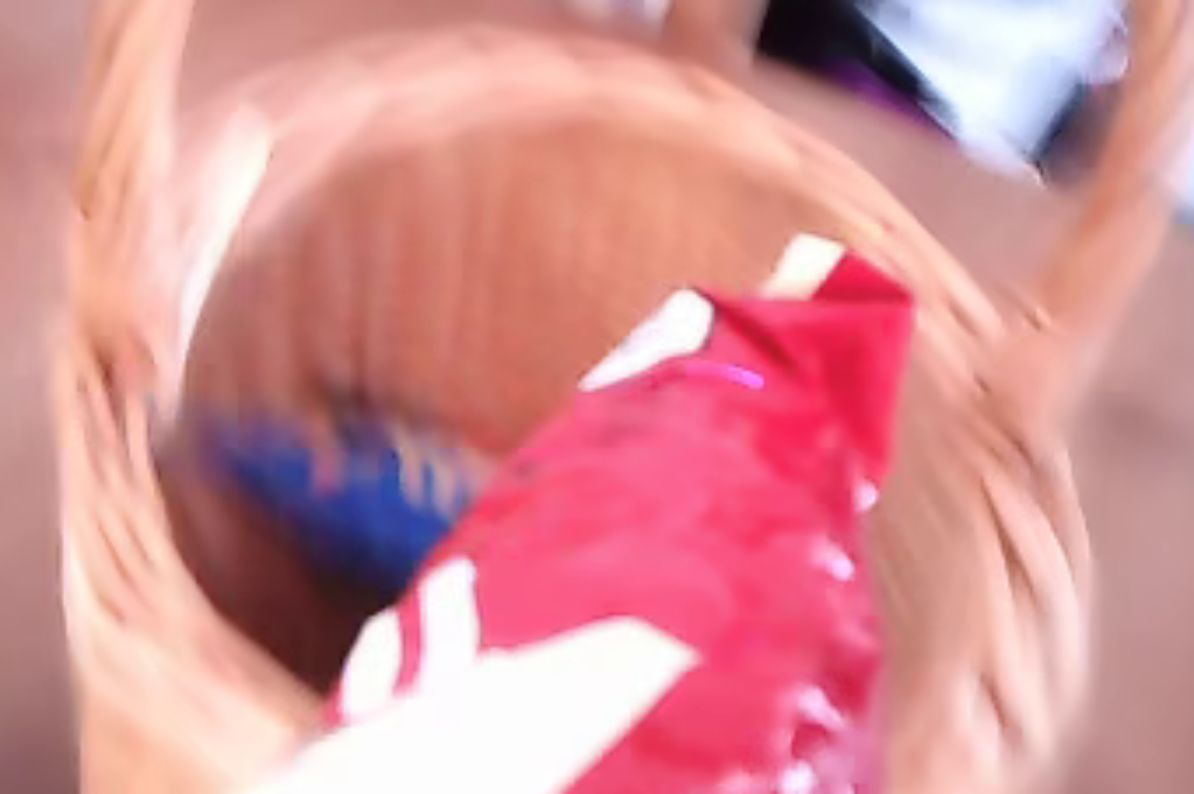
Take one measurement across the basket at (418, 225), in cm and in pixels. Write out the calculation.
Real span ≈ 18.0 cm
Opposite edges: (77, 209), (1166, 223)
Span in the image = √((1166 - 77)² + (223 - 209)²) = 1089 px
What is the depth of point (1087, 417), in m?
0.467
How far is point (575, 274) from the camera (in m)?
0.388
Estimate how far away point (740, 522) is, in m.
0.092
